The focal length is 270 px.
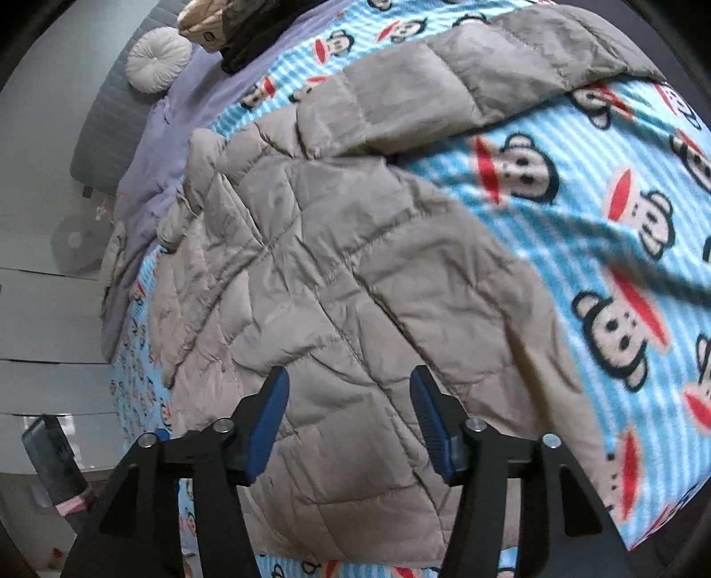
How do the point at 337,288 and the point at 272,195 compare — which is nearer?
the point at 337,288

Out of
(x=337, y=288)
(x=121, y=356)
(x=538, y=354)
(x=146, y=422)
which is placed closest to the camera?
(x=538, y=354)

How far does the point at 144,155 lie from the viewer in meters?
0.897

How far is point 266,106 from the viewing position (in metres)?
0.340

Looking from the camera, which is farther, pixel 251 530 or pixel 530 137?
pixel 251 530

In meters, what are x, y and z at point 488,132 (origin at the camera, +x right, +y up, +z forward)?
(0.117, 0.143, 0.175)

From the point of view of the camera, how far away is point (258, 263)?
0.272 meters

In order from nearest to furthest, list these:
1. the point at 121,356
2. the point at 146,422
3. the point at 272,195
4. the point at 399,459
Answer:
the point at 399,459 < the point at 272,195 < the point at 146,422 < the point at 121,356

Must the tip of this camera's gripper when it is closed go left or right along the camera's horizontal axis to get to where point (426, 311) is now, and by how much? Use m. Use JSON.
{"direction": "right", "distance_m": 0.051}

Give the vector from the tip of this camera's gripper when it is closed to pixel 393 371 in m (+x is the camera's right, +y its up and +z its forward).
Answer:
(0.029, -0.009, 0.051)

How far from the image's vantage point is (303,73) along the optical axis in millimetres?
316

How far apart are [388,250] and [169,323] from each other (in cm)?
38.3

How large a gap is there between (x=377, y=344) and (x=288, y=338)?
79 millimetres

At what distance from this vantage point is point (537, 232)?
0.160 metres

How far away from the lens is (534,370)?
0.421 ft

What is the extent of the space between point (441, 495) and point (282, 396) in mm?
134

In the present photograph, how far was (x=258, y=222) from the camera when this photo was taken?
28.6 centimetres

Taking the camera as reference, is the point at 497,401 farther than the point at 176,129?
No

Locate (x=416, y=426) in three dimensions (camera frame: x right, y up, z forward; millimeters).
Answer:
(45, -82, 167)

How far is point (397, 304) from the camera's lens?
0.622ft

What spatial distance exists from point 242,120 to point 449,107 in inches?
14.17

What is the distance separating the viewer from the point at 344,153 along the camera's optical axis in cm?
22.0

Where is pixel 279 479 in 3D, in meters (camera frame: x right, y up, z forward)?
(-0.067, -0.169, 0.219)

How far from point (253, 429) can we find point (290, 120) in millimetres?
332

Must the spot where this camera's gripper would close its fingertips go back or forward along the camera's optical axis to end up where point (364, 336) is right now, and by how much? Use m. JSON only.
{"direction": "forward", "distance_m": 0.067}

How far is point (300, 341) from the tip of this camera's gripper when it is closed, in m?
0.100

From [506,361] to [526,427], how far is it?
0.046m
